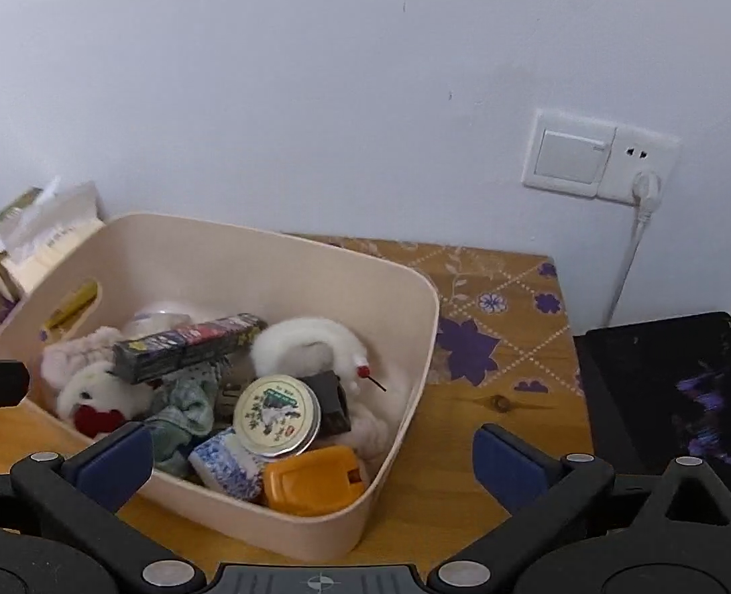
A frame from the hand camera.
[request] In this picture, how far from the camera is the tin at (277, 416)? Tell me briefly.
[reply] The camera is separated from the tin at (277, 416) by 28.6 centimetres.
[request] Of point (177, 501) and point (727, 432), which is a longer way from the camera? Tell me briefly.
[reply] Of point (177, 501) and point (727, 432), the more remote from the camera is point (727, 432).
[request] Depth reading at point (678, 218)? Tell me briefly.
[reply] The camera sees point (678, 218) at a depth of 47.5 centimetres.
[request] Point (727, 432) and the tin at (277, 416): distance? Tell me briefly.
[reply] Going straight from point (727, 432) to the tin at (277, 416) covers 47.9 centimetres.
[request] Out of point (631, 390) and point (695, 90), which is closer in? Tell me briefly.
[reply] Comparing point (631, 390) and point (695, 90), the smaller distance from the camera belongs to point (695, 90).
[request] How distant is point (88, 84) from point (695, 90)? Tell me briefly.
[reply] The estimated distance from point (88, 84) to point (695, 90) is 61.8 centimetres.
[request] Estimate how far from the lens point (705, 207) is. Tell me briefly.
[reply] Along the camera's viewing axis, point (705, 207) is 46.2 centimetres out.
